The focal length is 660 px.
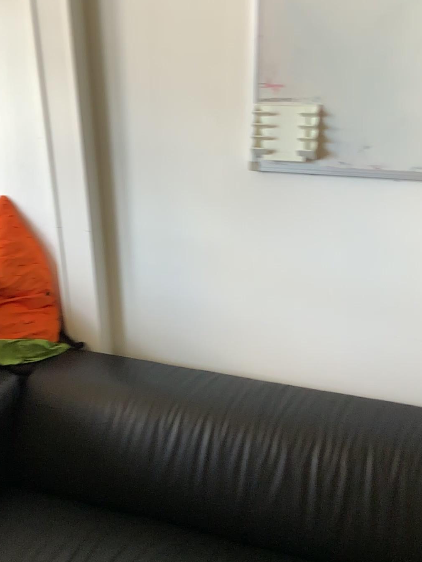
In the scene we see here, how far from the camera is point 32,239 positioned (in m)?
1.98

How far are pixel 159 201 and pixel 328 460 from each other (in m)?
0.81

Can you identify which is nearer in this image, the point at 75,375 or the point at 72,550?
the point at 72,550

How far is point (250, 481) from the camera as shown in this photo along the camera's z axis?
5.37 feet

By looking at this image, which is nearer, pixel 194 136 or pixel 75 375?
pixel 194 136

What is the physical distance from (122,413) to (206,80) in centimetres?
89

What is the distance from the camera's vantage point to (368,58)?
147 cm

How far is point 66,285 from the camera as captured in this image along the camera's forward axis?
6.58ft

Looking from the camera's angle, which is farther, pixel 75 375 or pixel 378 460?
pixel 75 375

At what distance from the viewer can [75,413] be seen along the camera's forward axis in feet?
5.86

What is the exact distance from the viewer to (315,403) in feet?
5.86

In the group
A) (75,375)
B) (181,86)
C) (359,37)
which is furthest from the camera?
(75,375)

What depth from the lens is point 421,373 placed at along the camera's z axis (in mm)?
1712

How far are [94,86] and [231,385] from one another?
0.91 meters

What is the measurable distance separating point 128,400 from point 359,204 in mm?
790

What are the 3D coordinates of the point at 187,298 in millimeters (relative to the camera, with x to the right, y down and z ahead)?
(-67, 50, 1905)

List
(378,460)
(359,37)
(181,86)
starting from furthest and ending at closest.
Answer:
(181,86) > (378,460) > (359,37)

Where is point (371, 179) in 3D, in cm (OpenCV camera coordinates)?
(38, -24, 158)

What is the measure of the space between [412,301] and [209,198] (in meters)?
0.58

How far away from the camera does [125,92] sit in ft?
5.72

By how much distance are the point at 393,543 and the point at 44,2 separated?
157cm

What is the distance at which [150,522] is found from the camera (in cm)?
171

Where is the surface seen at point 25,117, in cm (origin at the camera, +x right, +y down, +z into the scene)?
(-53, -46, 186)
